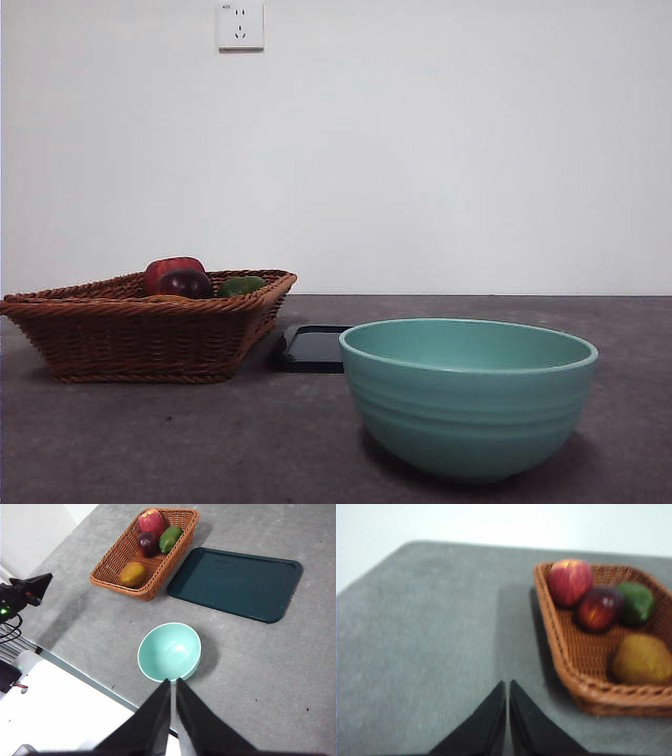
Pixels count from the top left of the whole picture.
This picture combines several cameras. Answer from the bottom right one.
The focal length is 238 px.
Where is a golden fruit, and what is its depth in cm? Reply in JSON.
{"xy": [643, 658], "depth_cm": 23.2}
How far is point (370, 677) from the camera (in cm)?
26.0
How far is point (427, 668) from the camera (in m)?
0.28
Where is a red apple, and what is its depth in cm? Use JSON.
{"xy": [569, 581], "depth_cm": 35.1}
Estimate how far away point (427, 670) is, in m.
0.27
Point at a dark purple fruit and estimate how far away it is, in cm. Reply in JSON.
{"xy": [599, 608], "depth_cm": 30.8}
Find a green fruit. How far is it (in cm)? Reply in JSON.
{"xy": [636, 602], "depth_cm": 32.8}
